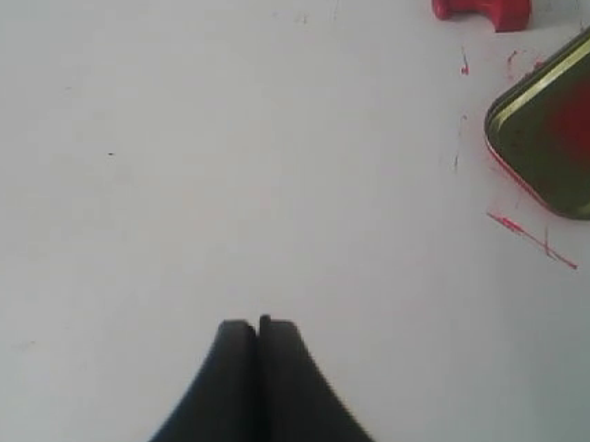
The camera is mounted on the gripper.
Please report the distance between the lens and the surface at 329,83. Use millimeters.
399 millimeters
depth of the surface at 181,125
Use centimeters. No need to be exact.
39 centimeters
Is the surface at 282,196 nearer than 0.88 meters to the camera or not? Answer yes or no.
yes
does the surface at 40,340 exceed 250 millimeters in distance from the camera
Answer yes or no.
yes
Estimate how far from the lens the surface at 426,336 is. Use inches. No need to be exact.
14 inches
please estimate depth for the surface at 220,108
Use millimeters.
391 millimeters
